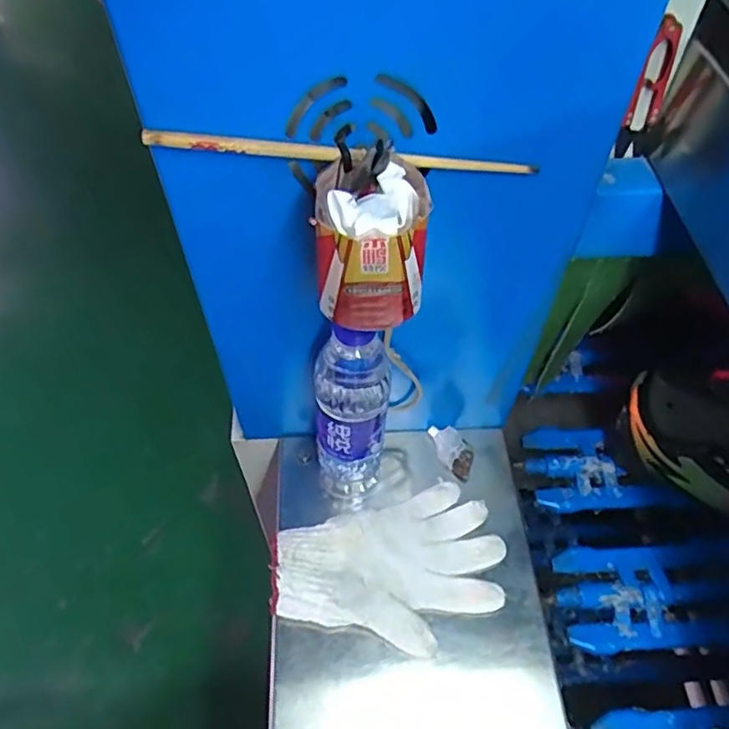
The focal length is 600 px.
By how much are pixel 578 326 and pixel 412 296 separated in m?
0.279

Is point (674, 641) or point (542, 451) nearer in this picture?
point (674, 641)

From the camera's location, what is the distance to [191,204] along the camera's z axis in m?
0.418

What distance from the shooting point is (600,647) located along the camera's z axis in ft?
1.787

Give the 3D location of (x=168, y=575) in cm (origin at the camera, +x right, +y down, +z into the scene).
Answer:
(-40.4, 43.5, 123.9)

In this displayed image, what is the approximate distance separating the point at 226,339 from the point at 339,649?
292 millimetres

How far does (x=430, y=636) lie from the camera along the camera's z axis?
0.507 m

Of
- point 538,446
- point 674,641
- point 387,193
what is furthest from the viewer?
point 538,446

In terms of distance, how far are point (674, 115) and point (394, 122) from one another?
19.1 cm

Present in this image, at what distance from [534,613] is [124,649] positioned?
975 mm

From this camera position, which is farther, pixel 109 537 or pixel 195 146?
pixel 109 537

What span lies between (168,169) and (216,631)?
1.082m

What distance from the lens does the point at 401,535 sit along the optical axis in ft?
1.838

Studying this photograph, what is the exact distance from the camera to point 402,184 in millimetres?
346

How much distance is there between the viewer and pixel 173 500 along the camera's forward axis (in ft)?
4.202

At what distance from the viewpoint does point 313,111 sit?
0.338m

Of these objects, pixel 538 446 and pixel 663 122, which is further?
pixel 538 446

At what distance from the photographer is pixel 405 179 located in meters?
0.352

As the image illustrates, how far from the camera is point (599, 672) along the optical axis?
27.62 inches

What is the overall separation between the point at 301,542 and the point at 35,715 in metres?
0.952

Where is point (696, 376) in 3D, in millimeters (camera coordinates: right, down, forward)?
(297, 11, 538)

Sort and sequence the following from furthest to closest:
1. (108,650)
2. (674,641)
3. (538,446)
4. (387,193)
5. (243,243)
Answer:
(108,650) > (538,446) > (674,641) > (243,243) > (387,193)

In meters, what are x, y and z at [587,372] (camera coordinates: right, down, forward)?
(0.267, 0.010, 0.721)
